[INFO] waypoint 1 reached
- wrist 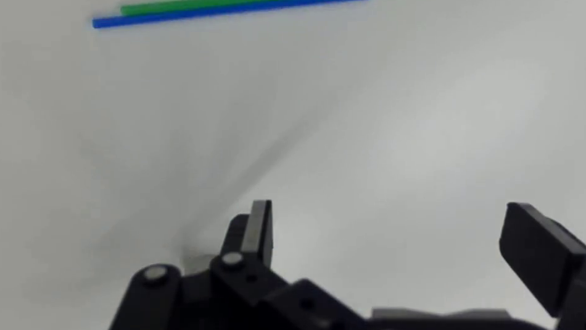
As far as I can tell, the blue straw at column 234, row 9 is 38.2 centimeters from the camera.
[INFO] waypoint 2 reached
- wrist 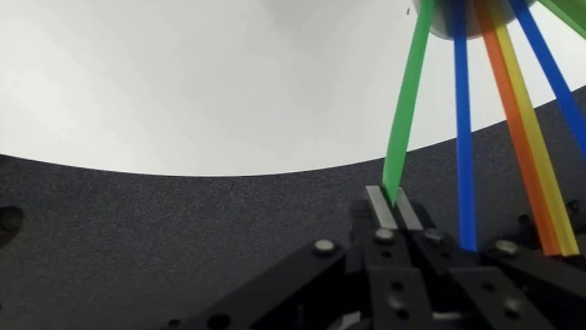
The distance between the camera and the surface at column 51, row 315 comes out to 246.1 centimeters.
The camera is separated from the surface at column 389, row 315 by 8.6 centimeters.
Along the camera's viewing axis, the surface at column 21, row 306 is 228.7 centimeters out.
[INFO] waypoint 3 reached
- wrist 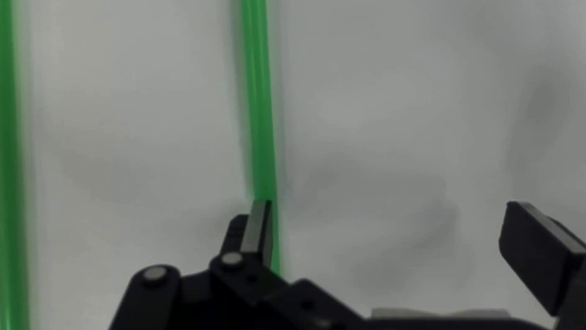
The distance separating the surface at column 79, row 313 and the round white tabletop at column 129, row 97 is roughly 9.3 centimeters.
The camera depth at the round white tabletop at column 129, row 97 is 13.9 centimeters.
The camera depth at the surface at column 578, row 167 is 17.0 centimeters.
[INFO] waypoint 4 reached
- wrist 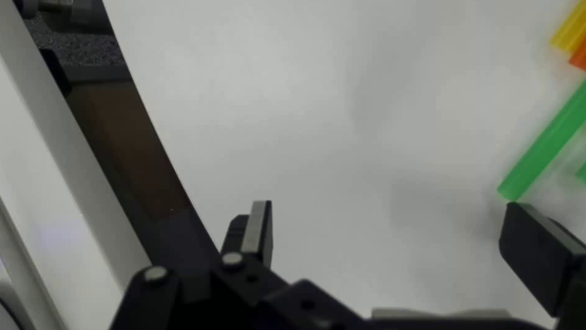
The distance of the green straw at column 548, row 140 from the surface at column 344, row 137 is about 7.6 centimeters.
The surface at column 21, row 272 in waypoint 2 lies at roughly 202.1 centimeters from the camera.
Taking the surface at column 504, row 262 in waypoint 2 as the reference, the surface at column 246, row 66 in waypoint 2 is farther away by 27.1 centimeters.
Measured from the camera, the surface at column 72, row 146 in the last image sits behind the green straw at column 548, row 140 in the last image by 11.4 centimeters.
